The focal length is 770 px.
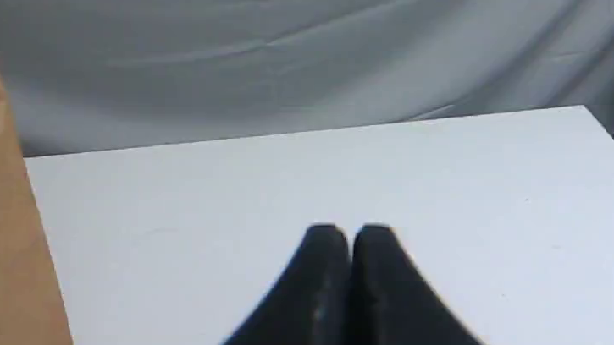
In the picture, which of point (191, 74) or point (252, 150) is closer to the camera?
point (252, 150)

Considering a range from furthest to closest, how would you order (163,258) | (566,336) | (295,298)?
(163,258)
(566,336)
(295,298)

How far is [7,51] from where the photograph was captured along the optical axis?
112.8 centimetres

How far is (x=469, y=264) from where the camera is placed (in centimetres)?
51.4

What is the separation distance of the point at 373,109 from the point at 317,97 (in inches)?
3.73

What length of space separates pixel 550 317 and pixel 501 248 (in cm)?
7.5

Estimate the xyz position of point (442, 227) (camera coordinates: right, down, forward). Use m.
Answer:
(0.098, 0.040, 0.556)

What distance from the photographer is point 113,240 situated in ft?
1.906

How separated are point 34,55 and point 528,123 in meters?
0.754

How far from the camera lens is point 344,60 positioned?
1.181m

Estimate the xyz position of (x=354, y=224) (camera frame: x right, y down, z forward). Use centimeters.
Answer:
(3.5, 3.8, 56.9)

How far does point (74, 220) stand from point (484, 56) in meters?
0.755

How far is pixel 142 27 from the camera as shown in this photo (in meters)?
1.125

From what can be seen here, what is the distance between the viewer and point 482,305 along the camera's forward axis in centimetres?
47.6

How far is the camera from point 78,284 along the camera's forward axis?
53.7cm

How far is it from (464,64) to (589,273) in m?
0.732

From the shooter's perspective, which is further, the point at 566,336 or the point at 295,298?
the point at 566,336

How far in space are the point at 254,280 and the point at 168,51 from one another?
0.699 meters

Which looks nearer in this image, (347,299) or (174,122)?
(347,299)

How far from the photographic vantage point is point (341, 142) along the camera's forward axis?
2.280 feet

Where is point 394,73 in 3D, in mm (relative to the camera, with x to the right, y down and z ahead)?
(137, -155, 1200)

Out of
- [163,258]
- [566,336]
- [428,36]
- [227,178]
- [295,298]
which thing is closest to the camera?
[295,298]

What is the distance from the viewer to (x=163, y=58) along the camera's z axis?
1157 mm
